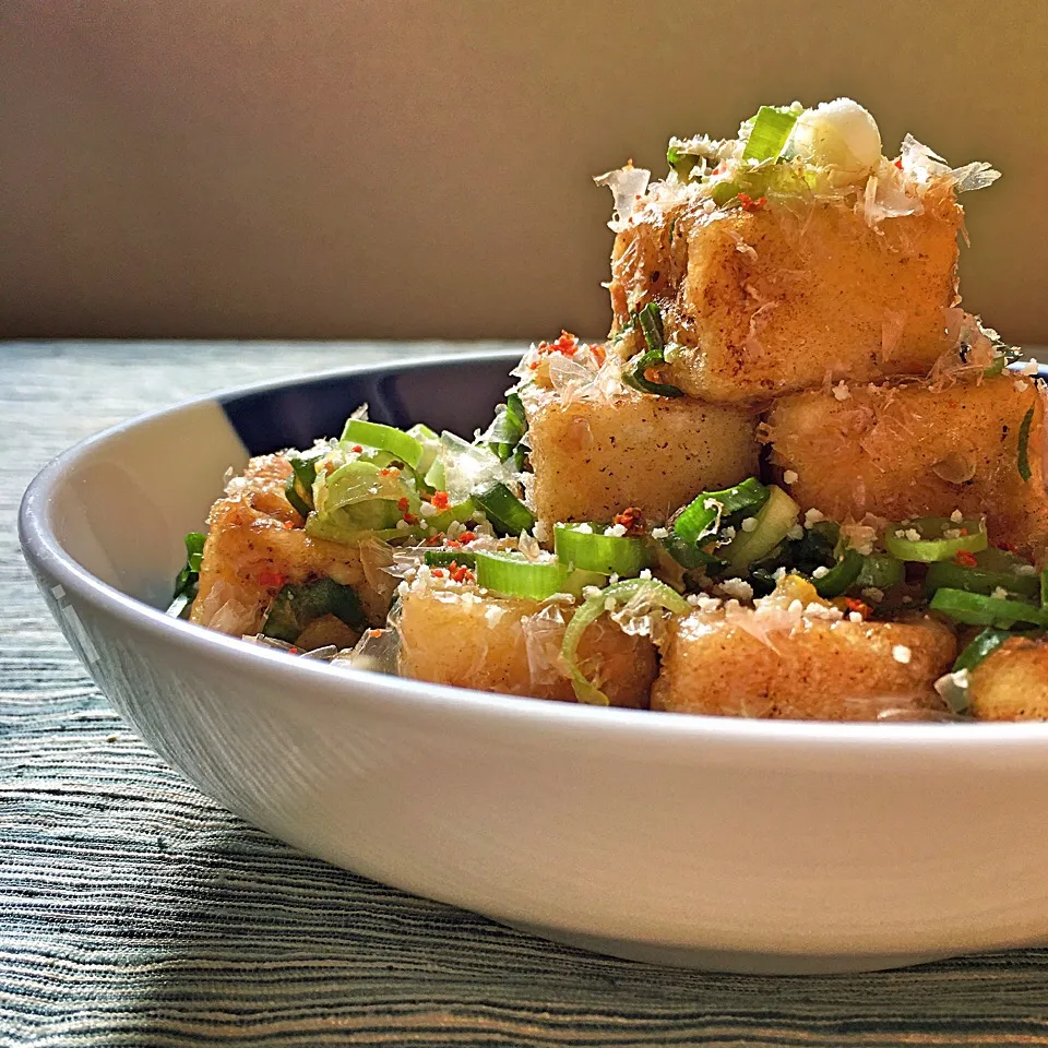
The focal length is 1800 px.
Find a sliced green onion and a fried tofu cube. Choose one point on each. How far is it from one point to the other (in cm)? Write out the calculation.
Sliced green onion: at (595, 614), depth ≈ 20.5 cm
Fried tofu cube: at (790, 292), depth ≈ 21.8 cm
Gap across the image ≈ 4.5 cm
Depth gap = 21.8 - 20.5 = 1.3 cm
Distance = sqrt(gap across the image^2 + depth gap^2) = sqrt(4.5^2 + 1.3^2) = 4.7 cm
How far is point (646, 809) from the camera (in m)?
0.17
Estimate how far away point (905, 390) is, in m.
0.22
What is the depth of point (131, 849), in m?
0.23
